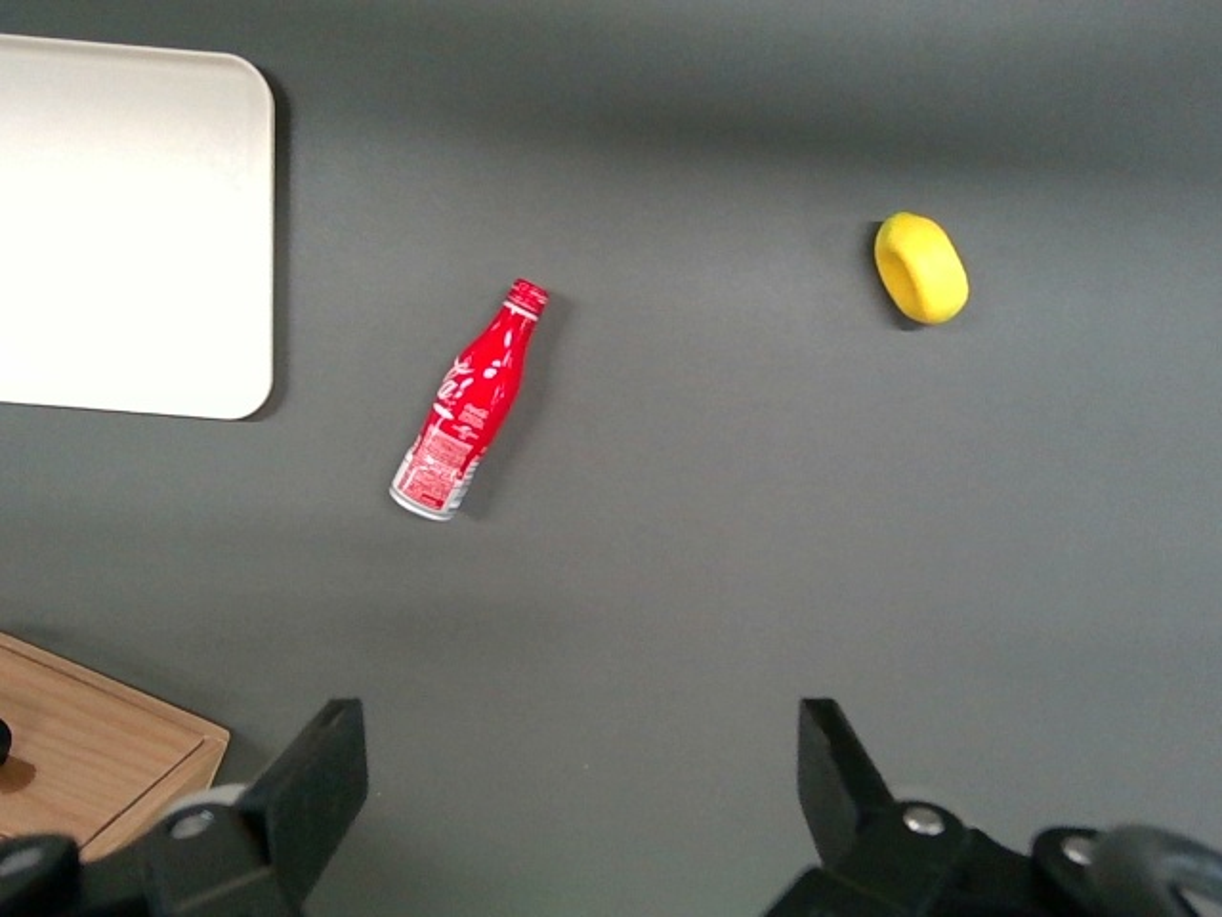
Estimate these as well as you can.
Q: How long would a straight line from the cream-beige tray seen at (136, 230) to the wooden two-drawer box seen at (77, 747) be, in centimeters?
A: The distance is about 38.3 cm.
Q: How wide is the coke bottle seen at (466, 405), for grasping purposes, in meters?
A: Best guess: 0.053 m.
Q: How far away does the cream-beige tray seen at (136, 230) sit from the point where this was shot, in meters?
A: About 0.555 m.
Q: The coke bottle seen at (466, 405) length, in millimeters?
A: Probably 190 mm.
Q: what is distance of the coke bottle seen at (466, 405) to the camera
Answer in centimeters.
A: Close to 52.8 cm.
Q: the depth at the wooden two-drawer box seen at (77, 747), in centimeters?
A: That's 52.0 cm.
